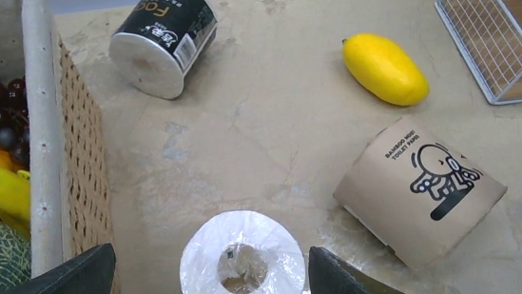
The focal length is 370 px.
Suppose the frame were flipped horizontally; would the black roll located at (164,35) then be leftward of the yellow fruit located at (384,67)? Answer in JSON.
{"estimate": "no"}
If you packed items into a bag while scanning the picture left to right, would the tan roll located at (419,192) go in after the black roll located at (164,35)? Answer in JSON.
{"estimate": "yes"}
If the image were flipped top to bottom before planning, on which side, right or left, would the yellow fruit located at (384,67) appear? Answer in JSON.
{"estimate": "right"}
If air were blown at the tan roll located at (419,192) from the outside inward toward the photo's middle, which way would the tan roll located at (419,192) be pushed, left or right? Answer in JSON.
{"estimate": "left"}
